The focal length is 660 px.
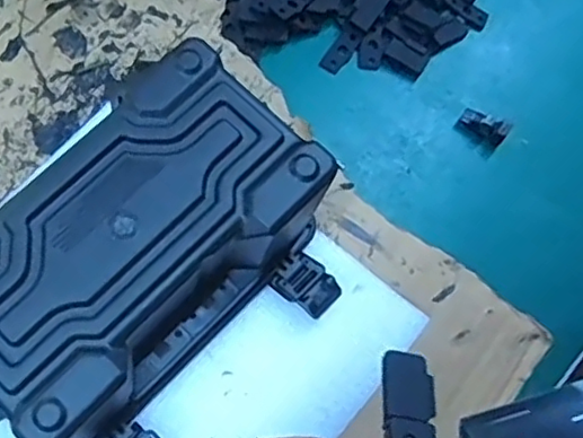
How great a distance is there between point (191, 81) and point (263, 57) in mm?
129

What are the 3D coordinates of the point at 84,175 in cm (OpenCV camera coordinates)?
(-8.1, -1.7, 25.1)

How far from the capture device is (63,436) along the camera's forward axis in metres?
0.22

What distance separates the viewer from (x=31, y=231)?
23.9 centimetres

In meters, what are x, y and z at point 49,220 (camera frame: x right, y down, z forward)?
(-0.092, 0.000, 0.242)

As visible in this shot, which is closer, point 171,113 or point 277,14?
point 171,113

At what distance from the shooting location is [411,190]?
38.0cm

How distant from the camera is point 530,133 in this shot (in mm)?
403

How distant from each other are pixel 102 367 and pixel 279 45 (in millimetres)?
236

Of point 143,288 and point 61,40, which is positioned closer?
point 143,288

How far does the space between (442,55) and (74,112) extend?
21.5cm

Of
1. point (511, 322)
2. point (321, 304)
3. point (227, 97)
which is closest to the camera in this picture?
point (227, 97)

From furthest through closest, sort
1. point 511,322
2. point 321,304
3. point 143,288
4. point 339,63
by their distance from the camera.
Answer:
point 339,63
point 511,322
point 321,304
point 143,288

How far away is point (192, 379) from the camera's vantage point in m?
0.31

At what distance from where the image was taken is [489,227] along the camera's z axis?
0.38 metres

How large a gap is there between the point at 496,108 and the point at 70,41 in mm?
245

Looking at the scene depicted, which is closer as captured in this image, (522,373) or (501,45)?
(522,373)

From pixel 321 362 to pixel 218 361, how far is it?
0.05 meters

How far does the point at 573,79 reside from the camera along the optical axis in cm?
42.6

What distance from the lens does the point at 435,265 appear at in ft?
1.19

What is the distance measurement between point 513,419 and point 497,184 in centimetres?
23.8

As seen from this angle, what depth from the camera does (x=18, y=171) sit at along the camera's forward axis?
1.112 ft

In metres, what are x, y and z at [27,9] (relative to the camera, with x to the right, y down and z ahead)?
(-0.153, -0.121, 0.373)
